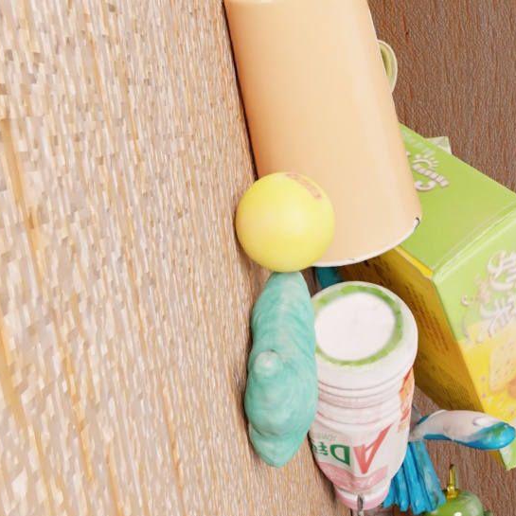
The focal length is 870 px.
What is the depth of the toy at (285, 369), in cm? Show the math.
Endpoints: (281, 273), (280, 467)
True size ≈ 8.0 cm
Size in pixels = √((281 - 280)² + (467 - 273)²) = 194 px
Distance = focal length · true size / size in pixels = 870 · 8.0 / 194 = 35.9 cm
